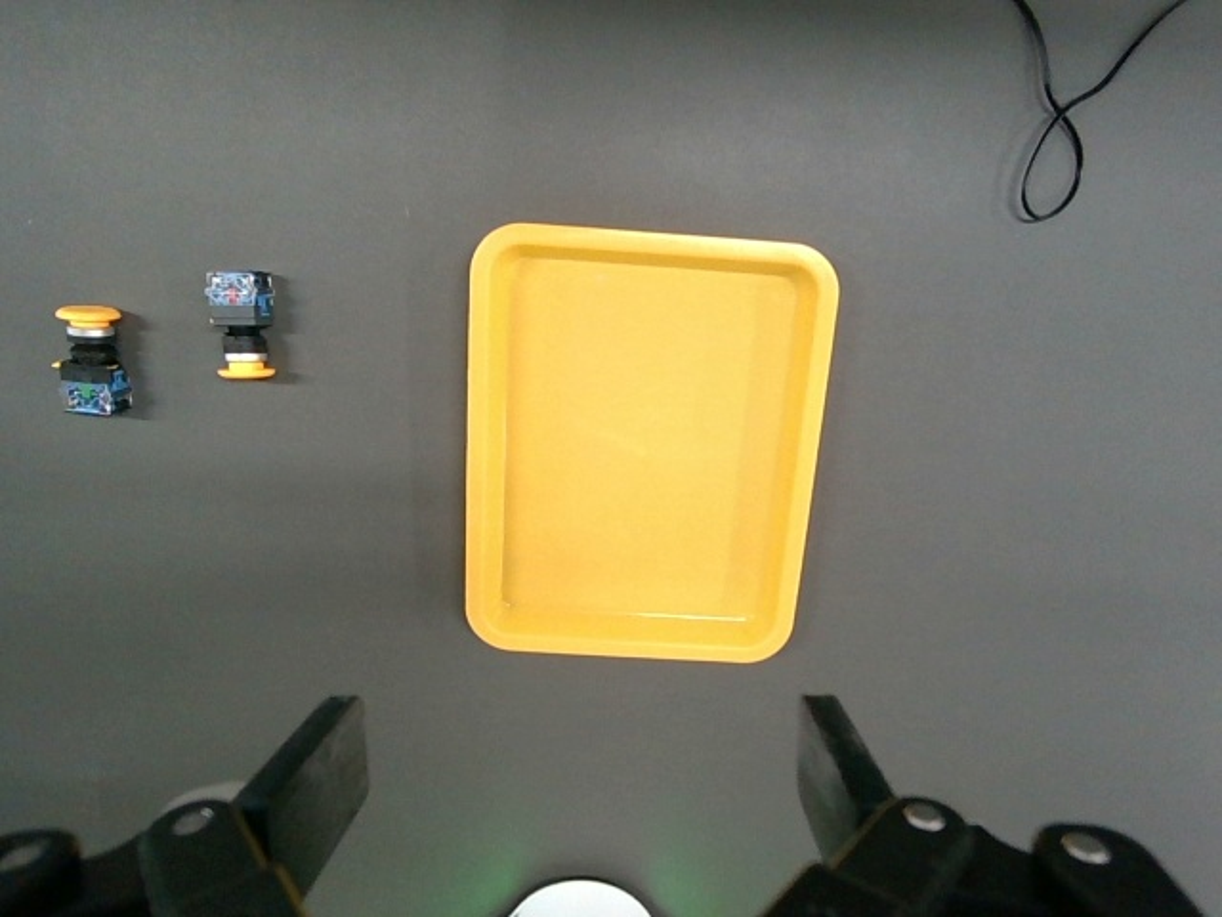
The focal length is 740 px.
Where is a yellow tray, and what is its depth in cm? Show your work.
Pixel: (646, 373)
Edge pixels: (632, 656), (657, 233)
Span in pixels = √((657 - 632)² + (656 - 233)²) = 424 px
Real span ≈ 33.3 cm
Distance = focal length · real span / span in pixels = 740 · 33.3 / 424 = 58.1 cm
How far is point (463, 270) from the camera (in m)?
0.552
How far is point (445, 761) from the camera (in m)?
0.659
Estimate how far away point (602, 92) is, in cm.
52.3
